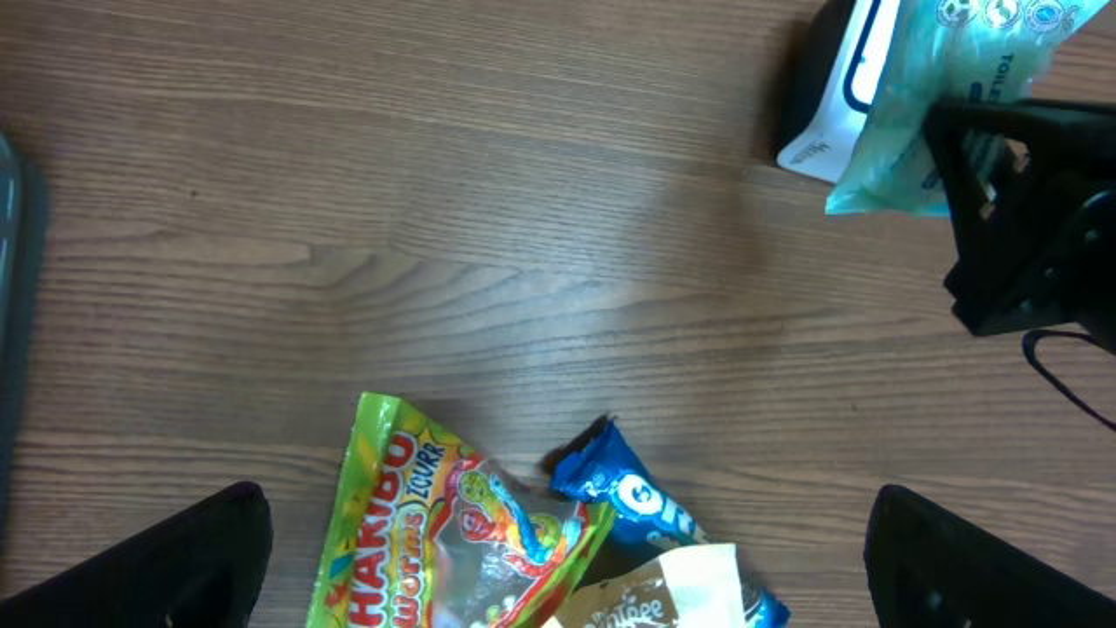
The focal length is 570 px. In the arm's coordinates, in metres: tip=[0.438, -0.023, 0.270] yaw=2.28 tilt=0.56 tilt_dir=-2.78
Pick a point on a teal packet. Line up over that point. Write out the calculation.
Teal packet: pixel (973, 46)
Where the gripper would land: (469, 394)
Error right in the image ~ 0.192 m
Error up in the image ~ 0.153 m
Image right, in the arm's axes = (cos(yaw), sin(yaw)) = (cos(2.28), sin(2.28)) = (-0.651, 0.759)
Image up, in the arm's axes = (-sin(yaw), cos(yaw)) = (-0.759, -0.651)
Move = error right * image right + error up * image up = 0.192 * (-0.651, 0.759) + 0.153 * (-0.759, -0.651) = (-0.241, 0.046) m
Goal = tip + move = (0.438, -0.023) + (-0.241, 0.046) = (0.197, 0.023) m
Length of the move = sqrt((-0.241)**2 + 0.046**2) = 0.245 m
Lined up to begin with (within 0.02 m)? 0.245 >= 0.02, so no
